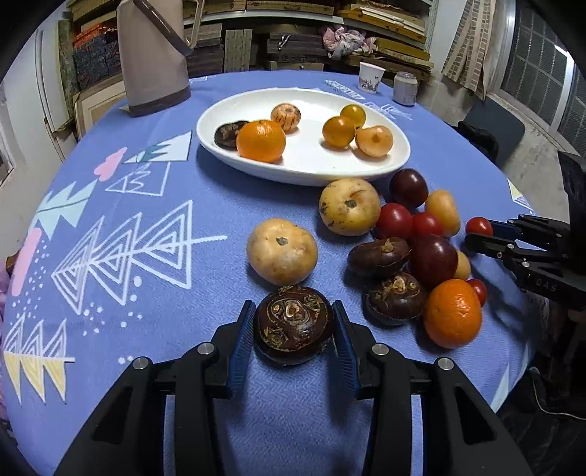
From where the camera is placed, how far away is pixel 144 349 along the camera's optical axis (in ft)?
0.350

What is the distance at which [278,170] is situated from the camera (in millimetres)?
166

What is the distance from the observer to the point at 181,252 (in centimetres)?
15.5

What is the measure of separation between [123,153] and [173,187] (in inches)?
6.33

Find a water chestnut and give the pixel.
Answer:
(293,324)

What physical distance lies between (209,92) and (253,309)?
515mm

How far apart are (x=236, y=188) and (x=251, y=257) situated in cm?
9.3

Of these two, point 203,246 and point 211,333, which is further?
point 203,246

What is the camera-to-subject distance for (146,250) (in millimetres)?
153

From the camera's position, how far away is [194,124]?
29.9 cm

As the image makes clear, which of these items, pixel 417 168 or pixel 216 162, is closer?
pixel 216 162

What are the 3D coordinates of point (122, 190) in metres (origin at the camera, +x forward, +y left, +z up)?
(0.199, 0.192, 0.057)

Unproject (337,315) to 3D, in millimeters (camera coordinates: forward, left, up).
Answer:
(103, -21, -37)

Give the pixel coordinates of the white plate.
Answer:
(220,120)

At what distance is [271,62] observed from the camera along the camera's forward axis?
3.610ft

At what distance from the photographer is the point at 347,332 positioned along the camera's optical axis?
0.087m

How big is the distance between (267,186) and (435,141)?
13.96 inches

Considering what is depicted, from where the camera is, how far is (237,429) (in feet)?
0.280

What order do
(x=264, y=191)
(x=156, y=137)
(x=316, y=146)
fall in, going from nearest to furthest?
1. (x=264, y=191)
2. (x=316, y=146)
3. (x=156, y=137)
